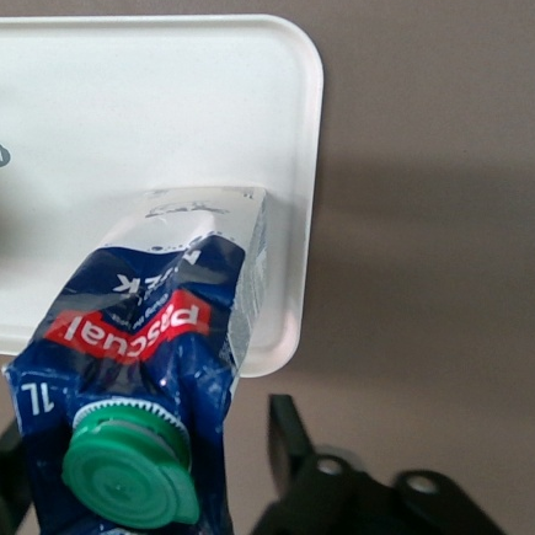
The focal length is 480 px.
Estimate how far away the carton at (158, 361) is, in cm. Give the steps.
True span ≈ 5.7 cm
Edges: (27, 345), (239, 372)
Span in pixels = √((239 − 27)² + (372 − 345)²) = 214 px
Depth = focal length × true span / span in pixels = 480 × 5.7 / 214 = 12.8 cm
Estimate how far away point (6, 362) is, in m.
0.356
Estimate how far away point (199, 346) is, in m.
0.121
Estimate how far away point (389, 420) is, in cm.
32.4
